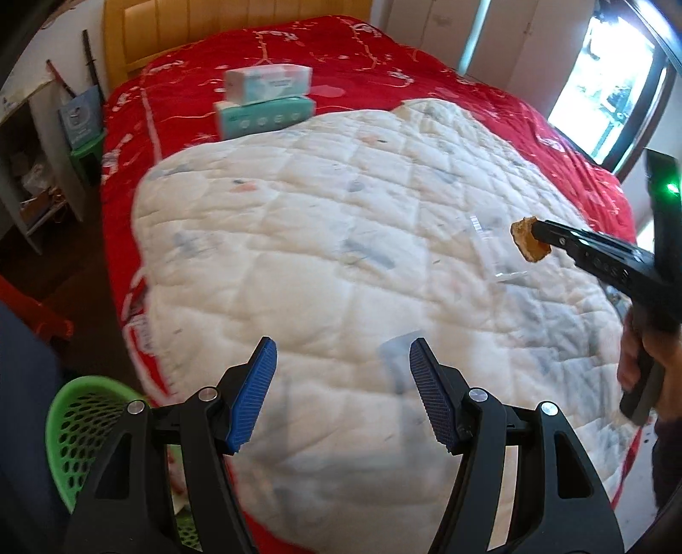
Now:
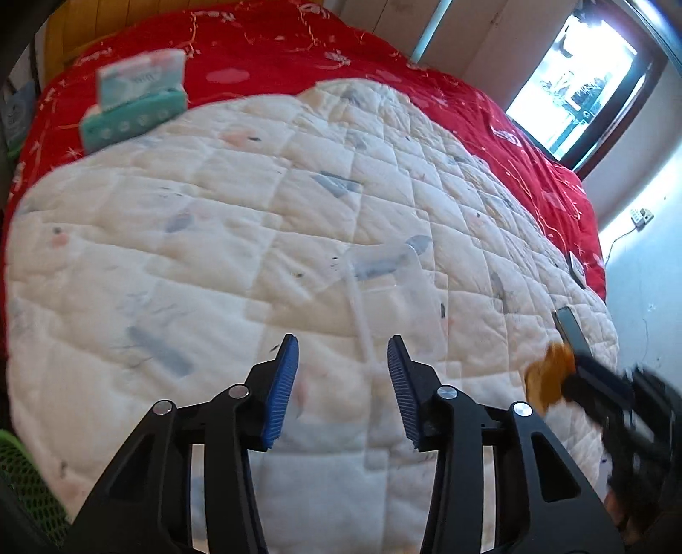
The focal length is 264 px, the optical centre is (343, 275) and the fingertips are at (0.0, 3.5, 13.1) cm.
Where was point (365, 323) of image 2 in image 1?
[482, 256]
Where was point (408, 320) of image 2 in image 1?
[504, 258]
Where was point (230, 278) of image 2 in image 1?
[403, 221]
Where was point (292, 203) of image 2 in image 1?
[423, 184]
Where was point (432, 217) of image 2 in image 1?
[507, 201]
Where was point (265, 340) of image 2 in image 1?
[430, 257]
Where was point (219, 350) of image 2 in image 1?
[408, 257]
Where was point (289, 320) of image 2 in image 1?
[440, 249]
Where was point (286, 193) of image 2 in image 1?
[417, 178]
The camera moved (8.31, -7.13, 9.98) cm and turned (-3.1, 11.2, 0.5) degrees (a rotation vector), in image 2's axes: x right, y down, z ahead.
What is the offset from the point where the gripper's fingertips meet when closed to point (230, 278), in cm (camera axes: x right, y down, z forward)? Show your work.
Same point in image 1: (403, 221)
Lens distortion: too large to triangulate
Depth by eye ≈ 16.4 cm
Right of the camera ≈ -7.5 cm
Down from the camera ≈ 0.2 cm
Offset = (right, down, depth) − fingertips = (-7.5, 0.2, 16.4) − (0.0, 3.5, 13.1) = (-7.5, -3.3, 3.3) cm
Between the fingers? no
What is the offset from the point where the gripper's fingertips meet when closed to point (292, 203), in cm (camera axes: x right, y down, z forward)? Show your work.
Same point in image 1: (423, 184)
Lens distortion: too large to triangulate
Depth by eye ≈ 21.9 cm
Right of the camera ≈ -4.4 cm
Down from the camera ≈ -6.2 cm
Offset = (right, down, depth) − fingertips = (-4.4, -6.2, 21.9) − (0.0, 3.5, 13.1) = (-4.4, -9.7, 8.8) cm
Between the fingers? no
